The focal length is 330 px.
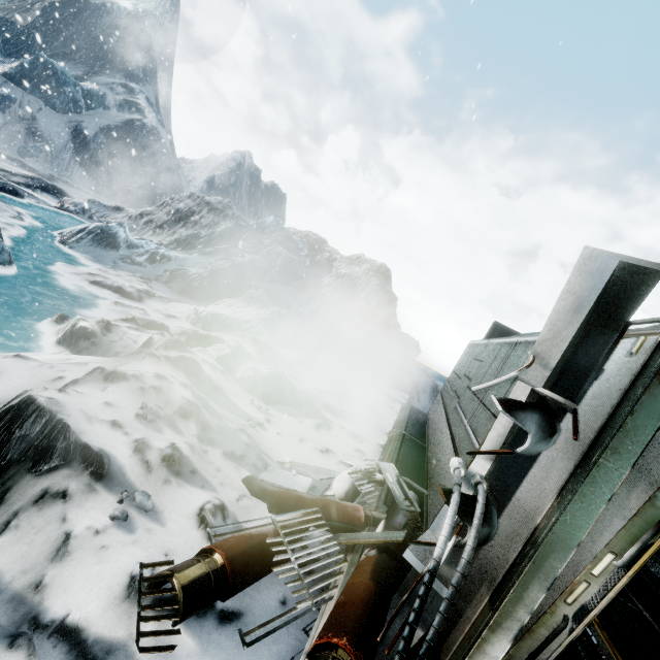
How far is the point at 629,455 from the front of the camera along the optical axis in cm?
184

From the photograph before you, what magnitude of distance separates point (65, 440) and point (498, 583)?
3281mm

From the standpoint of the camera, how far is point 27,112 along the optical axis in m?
31.4

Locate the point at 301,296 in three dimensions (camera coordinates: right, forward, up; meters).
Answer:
(-1.35, 15.72, 1.60)

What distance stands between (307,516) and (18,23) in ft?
222

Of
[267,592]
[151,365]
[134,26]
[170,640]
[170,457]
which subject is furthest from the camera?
[134,26]

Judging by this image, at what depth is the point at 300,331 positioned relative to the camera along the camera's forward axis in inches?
546

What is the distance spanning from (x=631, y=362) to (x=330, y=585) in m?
2.84

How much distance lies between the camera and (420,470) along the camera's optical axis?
5715mm

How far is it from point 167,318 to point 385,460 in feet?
26.0

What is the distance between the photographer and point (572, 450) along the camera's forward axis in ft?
7.29

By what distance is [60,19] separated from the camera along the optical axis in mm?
43656

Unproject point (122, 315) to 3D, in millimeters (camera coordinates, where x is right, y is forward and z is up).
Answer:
(-5387, 8555, 388)

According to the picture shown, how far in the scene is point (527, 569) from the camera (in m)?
1.96

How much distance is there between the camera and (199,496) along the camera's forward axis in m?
2.87

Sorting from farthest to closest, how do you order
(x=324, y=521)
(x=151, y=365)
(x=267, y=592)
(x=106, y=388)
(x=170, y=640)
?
(x=151, y=365)
(x=106, y=388)
(x=324, y=521)
(x=267, y=592)
(x=170, y=640)

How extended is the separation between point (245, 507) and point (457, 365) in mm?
8316

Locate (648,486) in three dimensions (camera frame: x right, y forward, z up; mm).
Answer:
(1692, 1755, -831)

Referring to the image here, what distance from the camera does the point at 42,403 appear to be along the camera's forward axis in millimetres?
2670

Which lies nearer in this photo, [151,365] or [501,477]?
[501,477]

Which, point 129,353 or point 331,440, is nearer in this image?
point 331,440

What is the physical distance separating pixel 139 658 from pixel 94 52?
6718 centimetres

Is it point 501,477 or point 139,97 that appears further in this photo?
point 139,97
